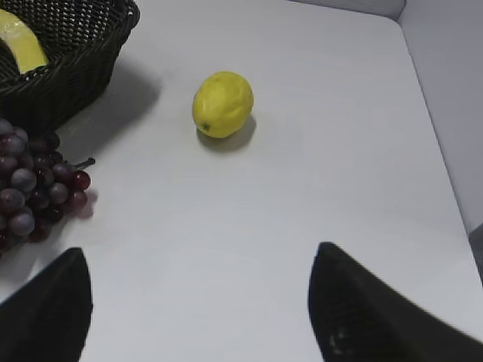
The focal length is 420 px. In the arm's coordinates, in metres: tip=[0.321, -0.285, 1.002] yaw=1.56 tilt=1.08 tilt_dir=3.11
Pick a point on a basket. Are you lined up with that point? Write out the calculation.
Basket: at (94, 54)
Where the gripper would land, going straight down: below the image
Error right in the image: about -0.087 m
Error up in the image: about 0.278 m
Image right, in the arm's axes = (cos(yaw), sin(yaw)) = (cos(1.56), sin(1.56)) = (0.011, 1.000)
Image up, in the arm's axes = (-sin(yaw), cos(yaw)) = (-1.000, 0.011)
Move = error right * image right + error up * image up = -0.087 * (0.011, 1.000) + 0.278 * (-1.000, 0.011) = (-0.279, -0.084) m
Target = tip + move = (0.321, -0.285) + (-0.279, -0.084) = (0.042, -0.369) m
Distance to move = sqrt((-0.279)^2 + (-0.084)^2) = 0.291 m
Lined up (within 0.02 m)? 0.291 >= 0.02, so no
